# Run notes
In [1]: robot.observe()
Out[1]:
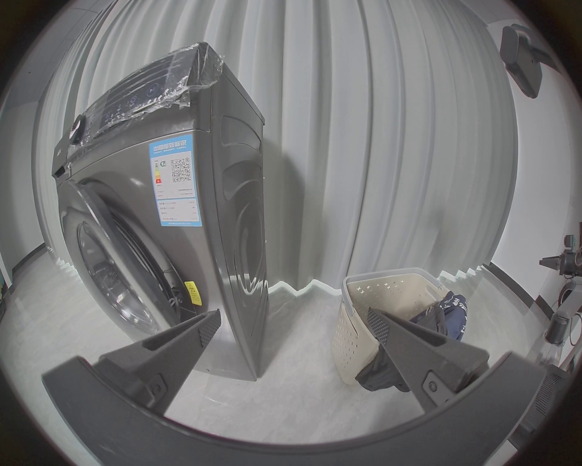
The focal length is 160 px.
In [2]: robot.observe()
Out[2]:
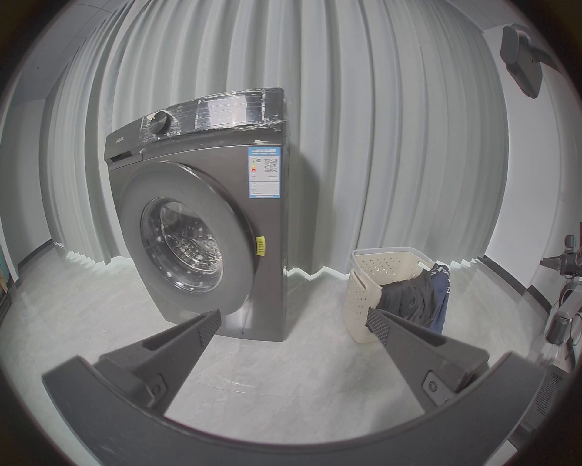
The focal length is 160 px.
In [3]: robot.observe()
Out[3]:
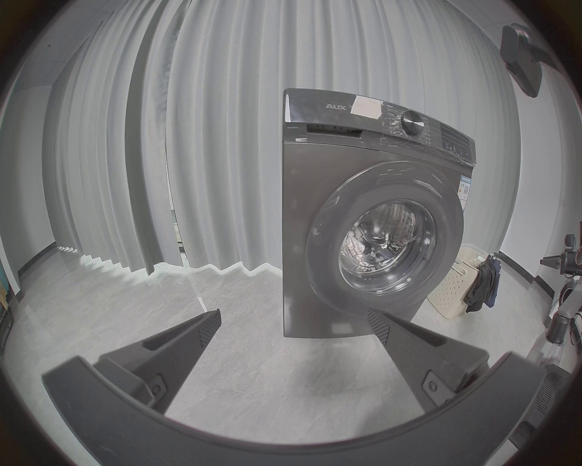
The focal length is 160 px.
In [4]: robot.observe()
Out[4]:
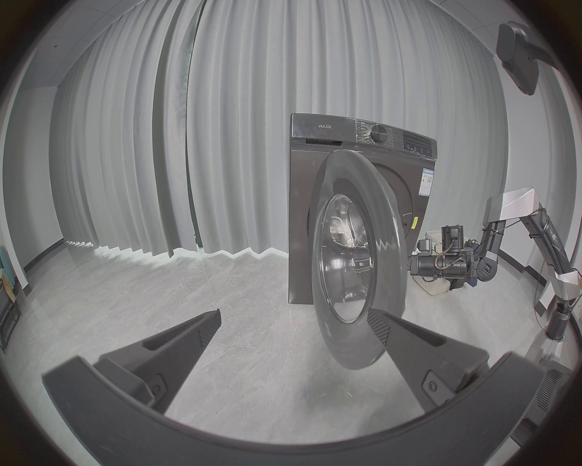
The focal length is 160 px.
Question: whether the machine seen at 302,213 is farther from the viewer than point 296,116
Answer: Yes.

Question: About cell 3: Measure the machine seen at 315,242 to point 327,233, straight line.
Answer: They're about 3.5 cm apart.

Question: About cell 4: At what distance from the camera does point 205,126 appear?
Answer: Its depth is about 83.6 cm.

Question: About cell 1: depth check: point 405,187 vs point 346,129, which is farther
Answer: Point 405,187.

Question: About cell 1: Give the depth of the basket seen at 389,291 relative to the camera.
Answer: I'd estimate 52.7 cm.

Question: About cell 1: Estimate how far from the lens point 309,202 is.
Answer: Maybe 66.2 cm.

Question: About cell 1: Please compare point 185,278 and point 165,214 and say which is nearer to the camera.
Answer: Closer: point 165,214

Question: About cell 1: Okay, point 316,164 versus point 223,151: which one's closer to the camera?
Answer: Point 223,151, it seems.

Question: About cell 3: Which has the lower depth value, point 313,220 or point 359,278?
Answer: Point 313,220, by the look of it.

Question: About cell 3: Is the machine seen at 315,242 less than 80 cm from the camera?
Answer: Yes.

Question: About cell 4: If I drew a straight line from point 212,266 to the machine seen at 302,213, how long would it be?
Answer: 83.8 cm or so.

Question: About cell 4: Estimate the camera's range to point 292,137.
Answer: Approximately 45.7 cm.

